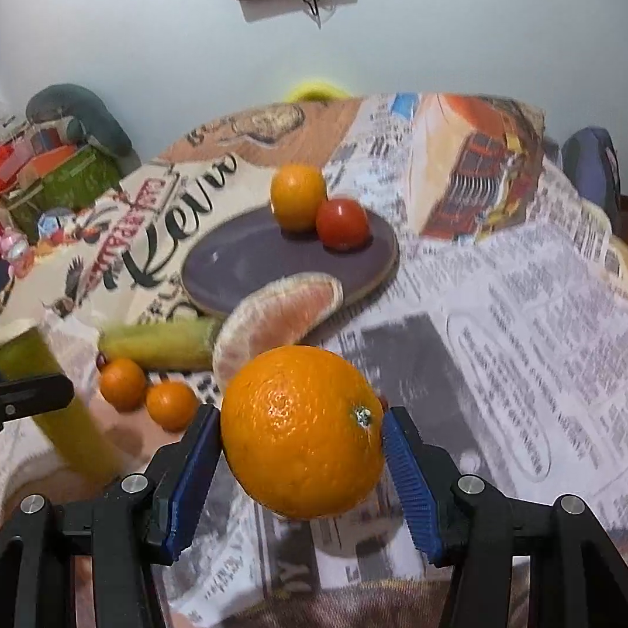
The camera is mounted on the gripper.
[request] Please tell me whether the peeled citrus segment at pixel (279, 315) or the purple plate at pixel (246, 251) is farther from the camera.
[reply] the purple plate
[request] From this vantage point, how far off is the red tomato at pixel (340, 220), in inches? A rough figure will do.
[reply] Around 12 in.
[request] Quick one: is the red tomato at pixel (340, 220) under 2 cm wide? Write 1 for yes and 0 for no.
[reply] 0
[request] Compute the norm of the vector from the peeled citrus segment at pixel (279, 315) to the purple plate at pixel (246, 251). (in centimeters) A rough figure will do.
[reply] roughly 14 cm
